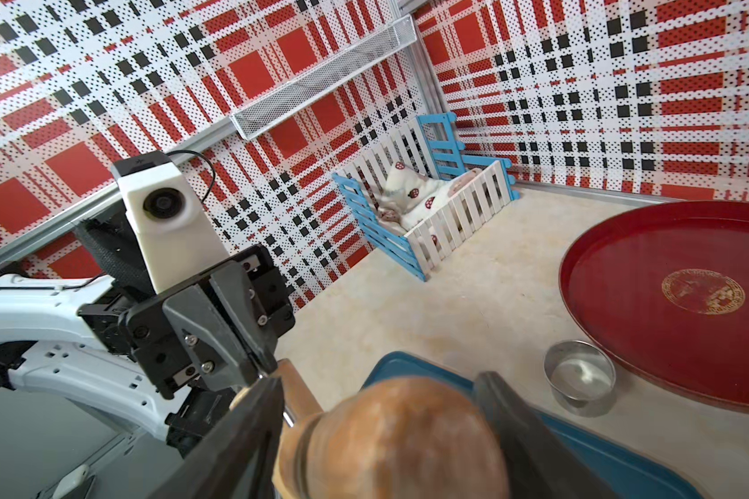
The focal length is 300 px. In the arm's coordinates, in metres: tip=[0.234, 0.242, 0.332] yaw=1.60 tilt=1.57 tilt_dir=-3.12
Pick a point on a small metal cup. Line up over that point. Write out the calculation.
Small metal cup: pixel (578, 368)
Spot straight below the gripper: below the image
Error right in the image ≈ 0.140 m
Error up in the image ≈ 0.202 m
Image right, in the arm's axes = (cos(yaw), sin(yaw)) = (cos(1.60), sin(1.60)) = (-0.029, 1.000)
Image up, in the arm's axes = (-sin(yaw), cos(yaw)) = (-1.000, -0.029)
Move = error right × image right + error up × image up = 0.140 × (-0.029, 1.000) + 0.202 × (-1.000, -0.029) = (-0.206, 0.134) m
Target = tip + move = (0.234, 0.242) + (-0.206, 0.134) = (0.028, 0.376) m
Length of the move = √((-0.206)² + 0.134²) = 0.246 m
Lined up before the move (within 0.02 m)? 0.246 ≥ 0.02, so no
